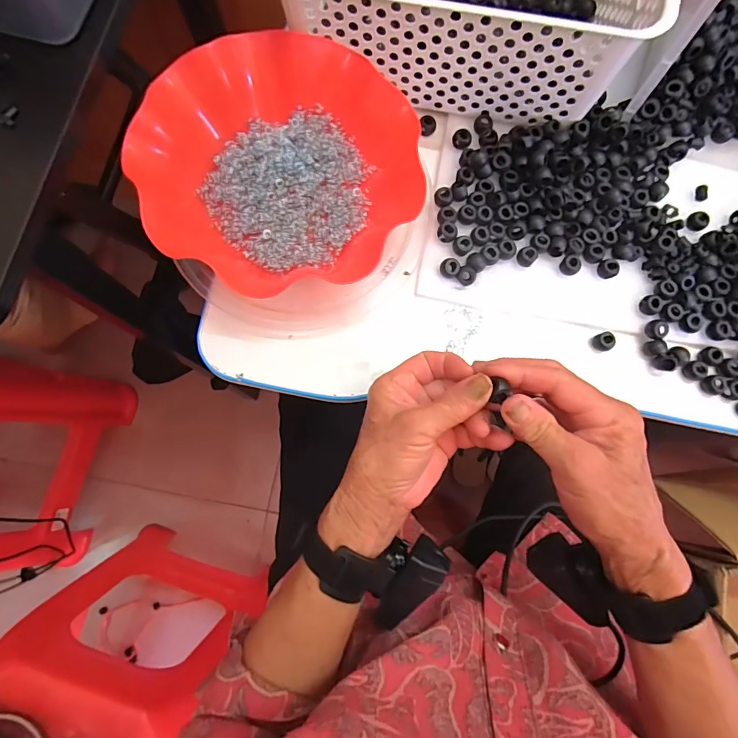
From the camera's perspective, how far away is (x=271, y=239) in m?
0.37

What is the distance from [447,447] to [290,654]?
0.18 metres

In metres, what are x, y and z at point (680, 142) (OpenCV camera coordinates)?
(0.297, -0.216, 0.402)

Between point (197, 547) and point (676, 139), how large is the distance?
1028 millimetres

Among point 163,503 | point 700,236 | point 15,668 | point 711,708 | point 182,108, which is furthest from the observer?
point 163,503

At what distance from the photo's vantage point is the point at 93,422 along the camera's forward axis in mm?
893

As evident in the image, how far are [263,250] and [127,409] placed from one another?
2.595 ft

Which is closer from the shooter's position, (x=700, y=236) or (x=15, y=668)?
(x=700, y=236)

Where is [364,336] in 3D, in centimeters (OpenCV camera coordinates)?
(-0.4, -2.9, 37.5)

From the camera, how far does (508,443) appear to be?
0.28 m

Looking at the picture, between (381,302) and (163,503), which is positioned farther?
(163,503)

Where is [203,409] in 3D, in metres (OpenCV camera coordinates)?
(-0.396, 0.098, 1.013)

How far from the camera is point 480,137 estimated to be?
1.318 ft

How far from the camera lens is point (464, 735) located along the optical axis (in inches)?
9.84

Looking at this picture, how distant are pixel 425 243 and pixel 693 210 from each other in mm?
264

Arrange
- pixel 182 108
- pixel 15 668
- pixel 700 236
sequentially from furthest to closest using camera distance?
pixel 15 668, pixel 700 236, pixel 182 108

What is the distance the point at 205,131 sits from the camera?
0.37 m

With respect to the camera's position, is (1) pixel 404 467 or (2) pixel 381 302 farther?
(2) pixel 381 302

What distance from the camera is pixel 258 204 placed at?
37.2 centimetres

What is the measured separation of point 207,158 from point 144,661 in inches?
39.95

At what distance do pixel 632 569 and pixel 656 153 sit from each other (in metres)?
0.37

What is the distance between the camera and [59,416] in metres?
0.81

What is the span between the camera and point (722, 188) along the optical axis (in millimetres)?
409
